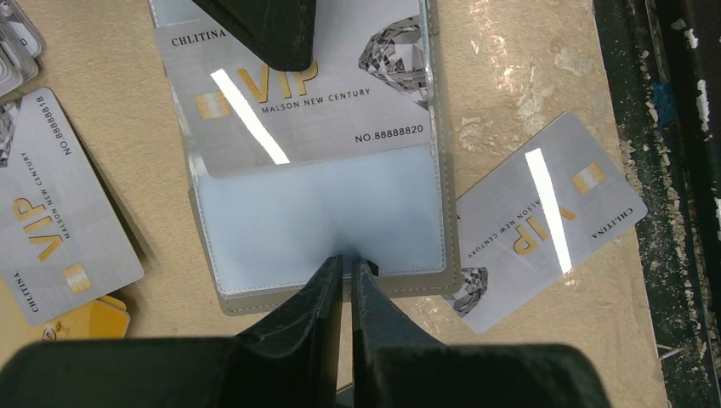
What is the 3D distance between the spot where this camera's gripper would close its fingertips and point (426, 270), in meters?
0.03

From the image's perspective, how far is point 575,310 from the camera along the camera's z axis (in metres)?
0.16

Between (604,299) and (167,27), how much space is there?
7.70 inches

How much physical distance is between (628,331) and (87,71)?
24.9 cm

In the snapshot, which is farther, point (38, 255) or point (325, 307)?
point (38, 255)

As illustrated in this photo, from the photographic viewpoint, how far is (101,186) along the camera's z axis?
0.15m

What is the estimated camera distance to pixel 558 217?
0.479 feet

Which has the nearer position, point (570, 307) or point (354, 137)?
point (354, 137)

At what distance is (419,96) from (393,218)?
0.05 m

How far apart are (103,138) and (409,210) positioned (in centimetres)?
12.9

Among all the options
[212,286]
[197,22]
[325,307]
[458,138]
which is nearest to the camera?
[325,307]

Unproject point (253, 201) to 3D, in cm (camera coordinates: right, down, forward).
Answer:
(-4.4, -0.2, 14.4)

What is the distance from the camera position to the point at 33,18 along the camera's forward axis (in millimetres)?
139

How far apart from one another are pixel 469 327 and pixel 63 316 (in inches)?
6.92

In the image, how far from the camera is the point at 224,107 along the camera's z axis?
0.13m

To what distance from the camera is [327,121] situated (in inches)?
5.11

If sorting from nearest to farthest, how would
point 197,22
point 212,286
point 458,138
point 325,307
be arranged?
point 325,307 → point 197,22 → point 458,138 → point 212,286

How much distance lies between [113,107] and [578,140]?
18.4cm

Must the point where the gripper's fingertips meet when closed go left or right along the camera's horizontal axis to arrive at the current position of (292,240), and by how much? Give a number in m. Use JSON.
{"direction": "left", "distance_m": 0.022}

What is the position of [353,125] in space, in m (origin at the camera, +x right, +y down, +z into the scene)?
(-0.005, -0.029, 0.130)

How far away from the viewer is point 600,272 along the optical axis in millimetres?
151

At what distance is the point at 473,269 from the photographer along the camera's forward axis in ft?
0.50

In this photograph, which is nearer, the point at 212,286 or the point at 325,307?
the point at 325,307

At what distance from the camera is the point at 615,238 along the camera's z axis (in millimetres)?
147

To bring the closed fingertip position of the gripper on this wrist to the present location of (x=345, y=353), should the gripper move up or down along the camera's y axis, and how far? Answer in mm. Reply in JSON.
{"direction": "down", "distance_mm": 43}

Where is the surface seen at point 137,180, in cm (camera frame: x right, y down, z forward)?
(-9.6, -1.1, 15.2)

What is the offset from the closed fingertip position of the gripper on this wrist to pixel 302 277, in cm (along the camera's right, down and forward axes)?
(-1.9, 0.5, 0.4)
